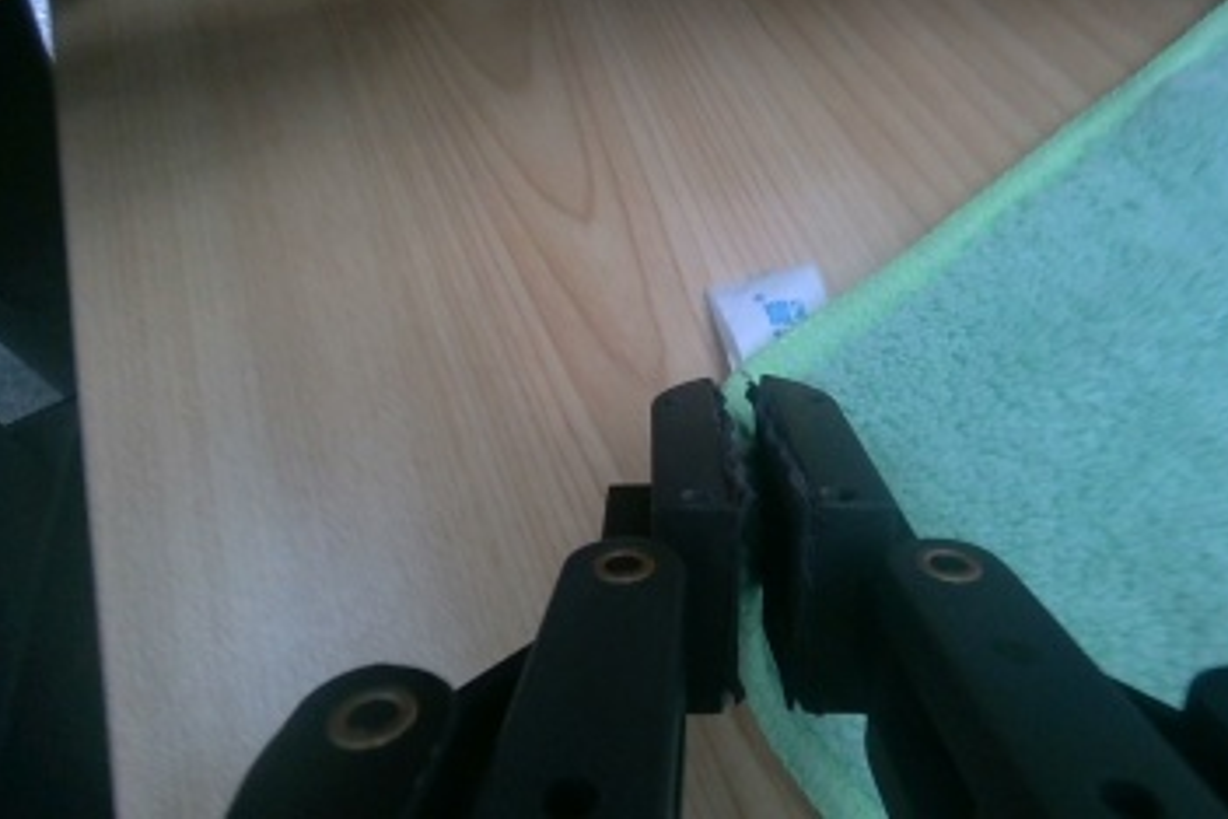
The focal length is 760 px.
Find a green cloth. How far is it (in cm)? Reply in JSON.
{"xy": [1117, 372], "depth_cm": 11.3}
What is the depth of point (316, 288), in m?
0.149
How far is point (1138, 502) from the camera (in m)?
0.099
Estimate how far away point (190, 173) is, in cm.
16.4
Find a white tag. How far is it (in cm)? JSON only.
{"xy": [760, 306], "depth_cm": 14.0}
